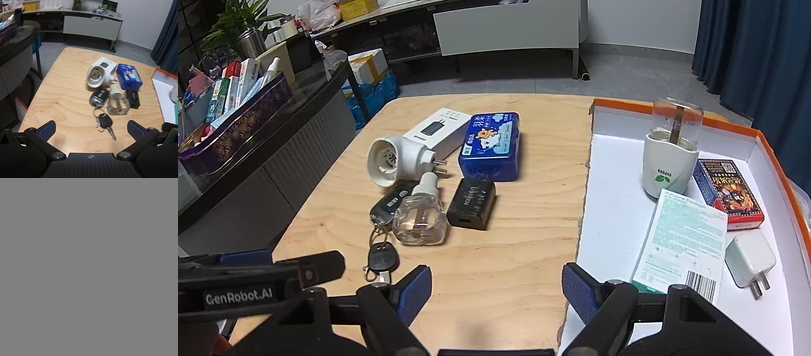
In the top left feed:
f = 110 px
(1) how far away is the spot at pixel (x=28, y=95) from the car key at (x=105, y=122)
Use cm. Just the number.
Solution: 60.9
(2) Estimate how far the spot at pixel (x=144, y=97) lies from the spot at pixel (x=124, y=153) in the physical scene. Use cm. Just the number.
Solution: 26.9
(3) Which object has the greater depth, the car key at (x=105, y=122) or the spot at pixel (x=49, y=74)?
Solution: spot at pixel (x=49, y=74)
